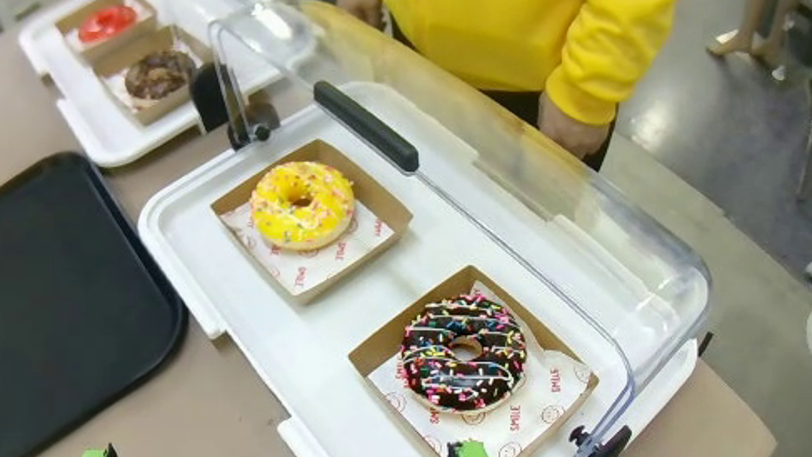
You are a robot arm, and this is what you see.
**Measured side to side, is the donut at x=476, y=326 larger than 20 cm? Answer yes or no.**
no

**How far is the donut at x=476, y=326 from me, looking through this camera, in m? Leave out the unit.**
0.431

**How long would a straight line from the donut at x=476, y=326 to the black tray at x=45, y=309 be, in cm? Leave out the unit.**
40.4

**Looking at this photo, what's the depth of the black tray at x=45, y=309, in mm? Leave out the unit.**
553

